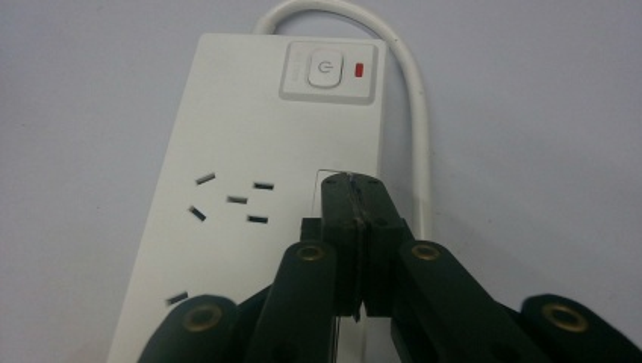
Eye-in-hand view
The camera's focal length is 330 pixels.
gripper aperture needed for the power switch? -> Around 0.5 in across.
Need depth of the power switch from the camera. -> Depth: 5.3 in.
